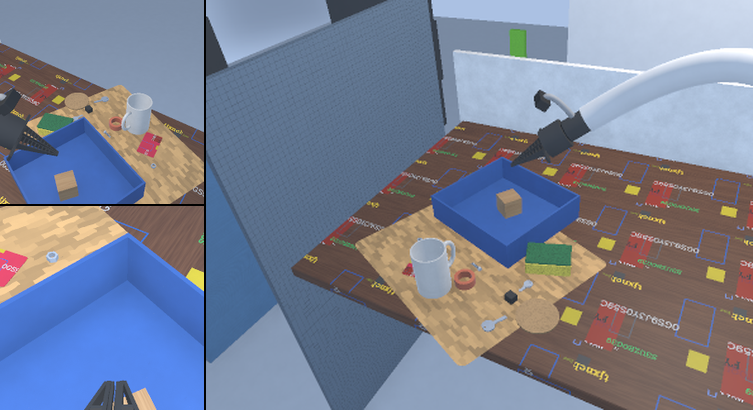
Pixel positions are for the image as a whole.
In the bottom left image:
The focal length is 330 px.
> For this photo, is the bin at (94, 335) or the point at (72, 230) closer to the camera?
bin at (94, 335)
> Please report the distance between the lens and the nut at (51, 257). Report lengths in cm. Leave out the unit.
42.1
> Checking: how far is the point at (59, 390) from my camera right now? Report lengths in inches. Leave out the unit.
12.5
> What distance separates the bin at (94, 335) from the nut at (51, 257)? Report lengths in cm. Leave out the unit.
12.7
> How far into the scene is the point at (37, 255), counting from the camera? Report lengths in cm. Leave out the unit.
43.4
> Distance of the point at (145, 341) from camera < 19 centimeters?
No.
